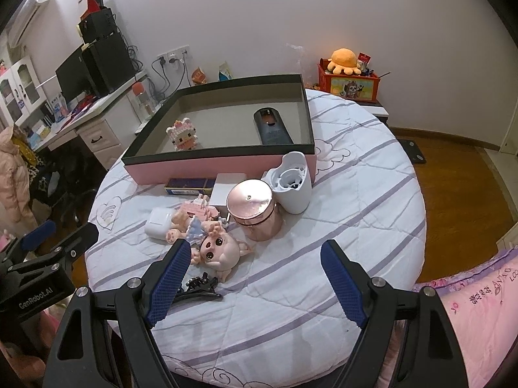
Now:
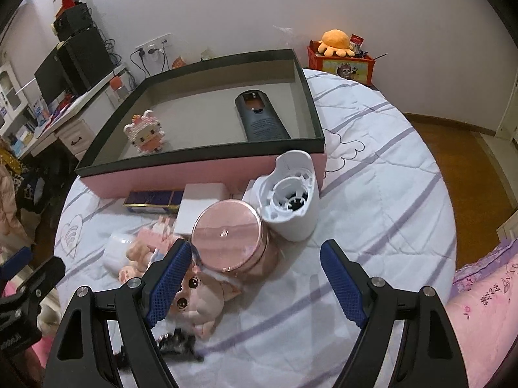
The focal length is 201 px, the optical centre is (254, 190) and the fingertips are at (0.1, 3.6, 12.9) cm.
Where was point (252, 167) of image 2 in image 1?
[265, 162]
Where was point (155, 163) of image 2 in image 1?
[191, 156]
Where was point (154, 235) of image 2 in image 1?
[194, 205]
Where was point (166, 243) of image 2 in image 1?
[203, 210]
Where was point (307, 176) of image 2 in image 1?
[302, 169]
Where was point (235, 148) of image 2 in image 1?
[253, 149]
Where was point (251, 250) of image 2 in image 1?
[265, 207]
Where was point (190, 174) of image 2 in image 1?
[219, 166]
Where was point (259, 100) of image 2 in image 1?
[273, 116]
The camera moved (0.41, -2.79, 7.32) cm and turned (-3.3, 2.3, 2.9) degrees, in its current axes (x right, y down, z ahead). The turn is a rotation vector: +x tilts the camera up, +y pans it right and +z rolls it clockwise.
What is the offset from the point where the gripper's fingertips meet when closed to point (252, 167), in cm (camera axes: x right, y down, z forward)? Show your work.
Match in image 1: (265, 162)
Lens distortion: small
With the camera's turn undone = (265, 162) rotated by (3.3, -2.3, -2.9) degrees = (255, 150)
Parallax in y = 150 - 167 = -17 px
Pixels from centre = 150 - 190 = -40 px
Depth = (focal length * move down - pixels from centre * move ahead) / parallax = (201 * (-2.79) - (-40) * 7.32) / (-17) = (-560.79 - (-292.8)) / (-17) = -267.99 / (-17) = 15.8 cm
Right of the camera = (x - centre x) * depth / focal length = (252 - 254) * 15.8 / 201 = -0.2 cm
Down from the camera = (y - centre y) * depth / focal length = (167 - 190) * 15.8 / 201 = -1.8 cm
From the fingertips = (right, down, depth) - fingertips = (-0.2, -1.8, 15.8) - (0.1, 3.6, 12.9) = (-0.3, -5.4, 2.9) cm
Would the fingertips close on that exact spot? no
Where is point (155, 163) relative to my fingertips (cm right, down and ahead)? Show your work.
Match in image 1: (191, 156)
Lens distortion: too large to triangulate
Estimated depth: about 15.7 cm
Right of the camera: about -8.5 cm
Down from the camera: about -2.4 cm
From the fingertips = (right, down, depth) - fingertips = (-8.5, -2.4, 15.7) - (0.1, 3.6, 12.9) = (-8.6, -6.0, 2.8) cm
Would the fingertips close on that exact spot? no
